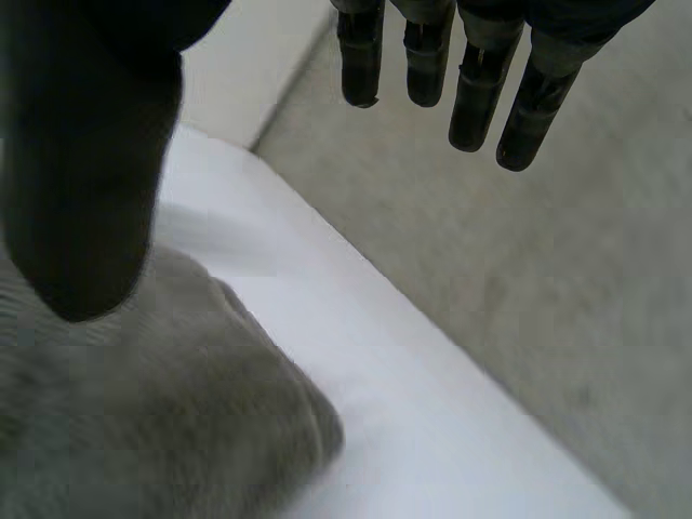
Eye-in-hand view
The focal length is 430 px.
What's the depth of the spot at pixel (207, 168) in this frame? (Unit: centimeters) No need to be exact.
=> I'd estimate 68 centimeters.
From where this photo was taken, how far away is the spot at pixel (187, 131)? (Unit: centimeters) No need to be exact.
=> 80 centimeters.
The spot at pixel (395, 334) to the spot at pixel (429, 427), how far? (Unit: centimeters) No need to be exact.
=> Looks like 16 centimeters.
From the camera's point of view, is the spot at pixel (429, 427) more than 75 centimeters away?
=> No
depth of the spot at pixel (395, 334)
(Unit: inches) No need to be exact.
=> 22 inches.
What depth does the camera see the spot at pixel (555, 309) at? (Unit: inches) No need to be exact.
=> It's about 23 inches away.
